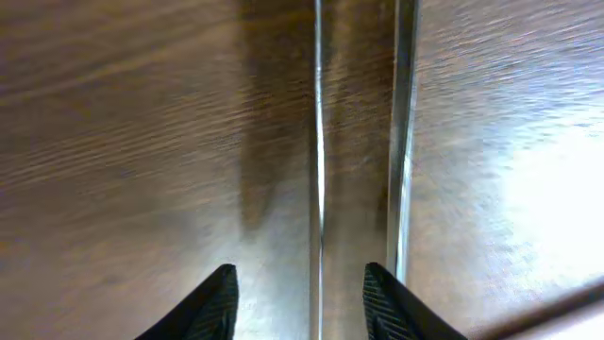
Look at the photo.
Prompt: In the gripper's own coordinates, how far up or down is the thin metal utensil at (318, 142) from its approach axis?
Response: You'd move 4cm up.

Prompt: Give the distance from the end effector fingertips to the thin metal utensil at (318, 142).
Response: Something like 4cm.

